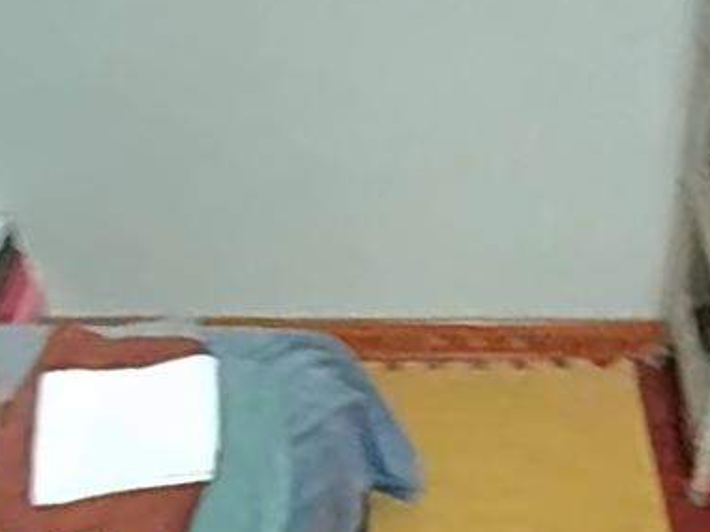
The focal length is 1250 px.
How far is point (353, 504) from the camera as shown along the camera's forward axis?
124.2 cm

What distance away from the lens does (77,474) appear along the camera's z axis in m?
1.00

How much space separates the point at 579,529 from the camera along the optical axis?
178.1 cm

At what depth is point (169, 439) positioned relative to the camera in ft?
3.32

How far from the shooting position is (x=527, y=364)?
2.03 meters

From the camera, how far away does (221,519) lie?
1014 mm

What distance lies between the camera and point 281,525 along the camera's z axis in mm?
1051

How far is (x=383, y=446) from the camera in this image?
1.26 meters

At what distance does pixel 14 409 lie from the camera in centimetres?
105.0
